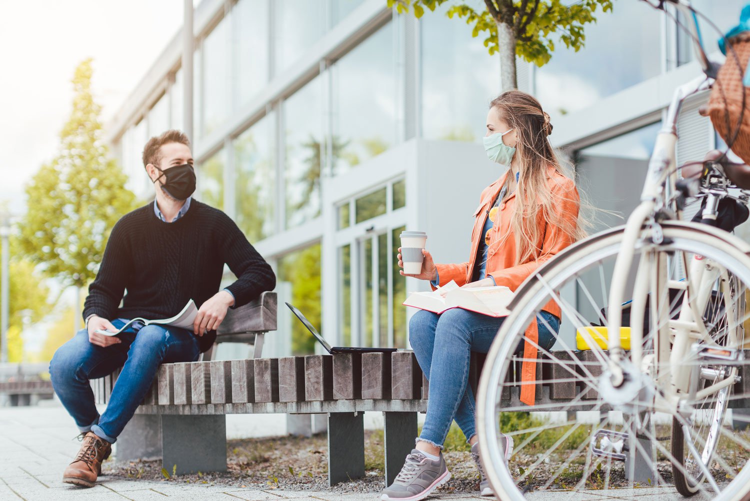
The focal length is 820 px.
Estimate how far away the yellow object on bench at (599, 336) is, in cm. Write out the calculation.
Edge pixels: (575, 338), (630, 338)
Actual span: about 15.2 cm
Span in pixels = 630 - 575 = 55 px
Distance = focal length * actual span / span in pixels = 820 * 15.2 / 55 = 226.6 cm
